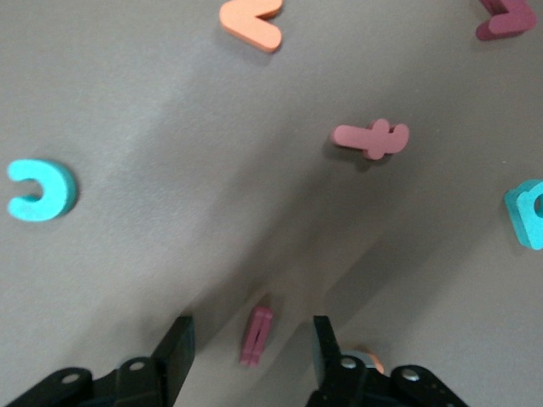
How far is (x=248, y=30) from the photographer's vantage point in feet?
0.428

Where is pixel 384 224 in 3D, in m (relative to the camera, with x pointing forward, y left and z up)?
(0.155, -0.053, -0.010)

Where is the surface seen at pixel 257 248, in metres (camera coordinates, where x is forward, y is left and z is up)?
(0.150, 0.006, -0.020)

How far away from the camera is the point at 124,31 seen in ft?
0.433

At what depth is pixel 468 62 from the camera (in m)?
0.150

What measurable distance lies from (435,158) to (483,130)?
0.027 m

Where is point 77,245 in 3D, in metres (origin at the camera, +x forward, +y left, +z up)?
(0.141, 0.083, -0.018)

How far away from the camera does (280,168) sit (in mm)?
146

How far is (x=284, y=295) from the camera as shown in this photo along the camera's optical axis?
0.154m

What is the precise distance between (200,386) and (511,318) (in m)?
0.163

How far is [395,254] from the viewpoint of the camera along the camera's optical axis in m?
0.158

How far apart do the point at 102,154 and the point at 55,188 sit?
22 mm

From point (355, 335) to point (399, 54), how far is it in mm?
133

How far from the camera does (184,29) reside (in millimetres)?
134

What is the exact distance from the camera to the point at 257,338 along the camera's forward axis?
0.493ft

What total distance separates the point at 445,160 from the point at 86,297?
17.5cm

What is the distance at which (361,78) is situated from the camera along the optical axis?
0.145m

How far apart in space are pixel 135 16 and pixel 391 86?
111 millimetres
